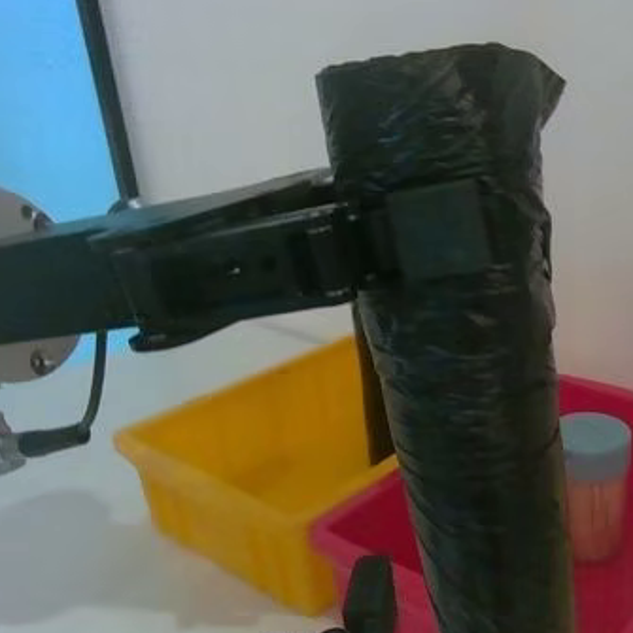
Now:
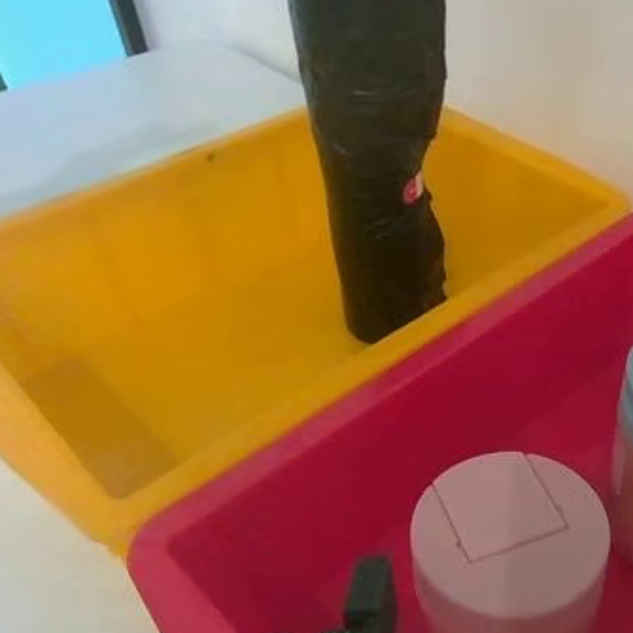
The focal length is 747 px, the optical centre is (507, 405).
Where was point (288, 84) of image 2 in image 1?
[300, 341]
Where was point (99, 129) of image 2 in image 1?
[179, 376]
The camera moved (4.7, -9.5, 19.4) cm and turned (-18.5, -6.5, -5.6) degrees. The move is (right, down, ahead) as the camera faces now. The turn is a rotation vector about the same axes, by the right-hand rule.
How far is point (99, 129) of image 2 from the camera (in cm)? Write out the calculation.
Same point in image 1: (179, 376)
Lens distortion: small
Without the rotation = (179, 376) rotated by (18.5, 6.5, 5.6) degrees = (273, 100)
Disparity in x = 273 - 99 = 174 px
Pixels from centre = 273 - 507 = -234 px
Depth = (focal length * move right - pixels from centre * move ahead) / disparity = (747 * 4.7 - (-234) * 19.4) / 174 = (3510.9 - (-4539.6)) / 174 = 8050.5 / 174 = 46.3 cm
